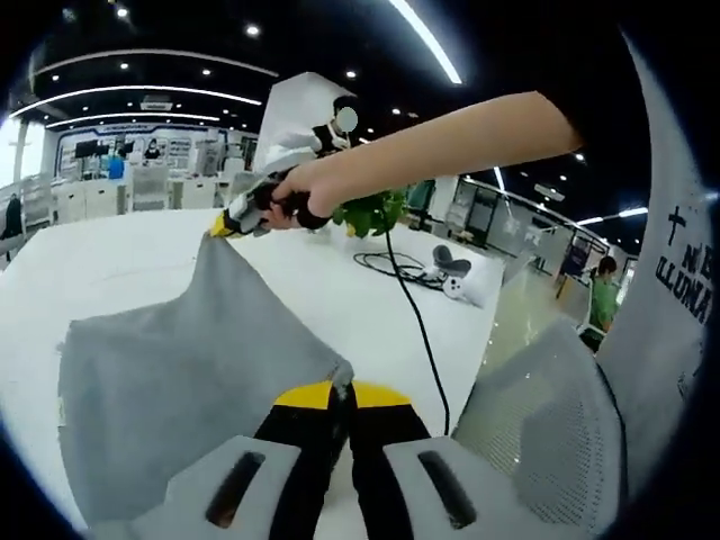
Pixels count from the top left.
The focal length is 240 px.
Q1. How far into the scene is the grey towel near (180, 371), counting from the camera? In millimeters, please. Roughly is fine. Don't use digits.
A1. two hundred eight millimetres

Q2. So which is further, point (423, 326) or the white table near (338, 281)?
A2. the white table near (338, 281)

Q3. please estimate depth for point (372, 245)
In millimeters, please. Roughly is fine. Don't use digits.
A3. nine hundred sixty-six millimetres

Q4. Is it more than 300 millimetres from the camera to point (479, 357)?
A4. yes

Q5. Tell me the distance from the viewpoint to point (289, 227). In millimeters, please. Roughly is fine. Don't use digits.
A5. two hundred ninety-three millimetres

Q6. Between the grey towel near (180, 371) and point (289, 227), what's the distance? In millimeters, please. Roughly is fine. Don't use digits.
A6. two hundred twenty-eight millimetres

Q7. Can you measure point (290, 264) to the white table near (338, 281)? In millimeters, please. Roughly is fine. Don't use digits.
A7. one hundred thirty millimetres

